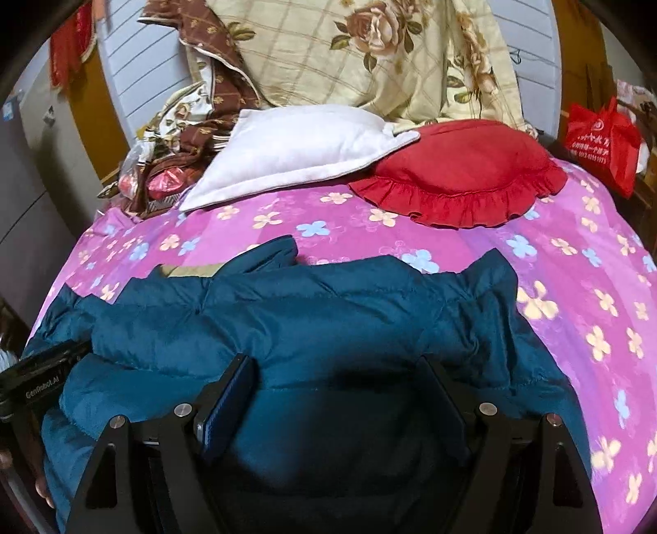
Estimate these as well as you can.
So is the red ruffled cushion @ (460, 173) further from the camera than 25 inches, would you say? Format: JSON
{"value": false}
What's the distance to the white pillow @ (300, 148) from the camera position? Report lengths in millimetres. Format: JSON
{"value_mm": 366}
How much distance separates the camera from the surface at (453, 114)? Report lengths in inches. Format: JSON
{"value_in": 18.2}
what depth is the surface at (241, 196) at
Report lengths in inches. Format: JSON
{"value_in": 15.5}
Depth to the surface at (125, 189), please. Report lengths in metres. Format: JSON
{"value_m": 0.587}
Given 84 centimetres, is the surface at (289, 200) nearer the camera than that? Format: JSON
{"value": true}
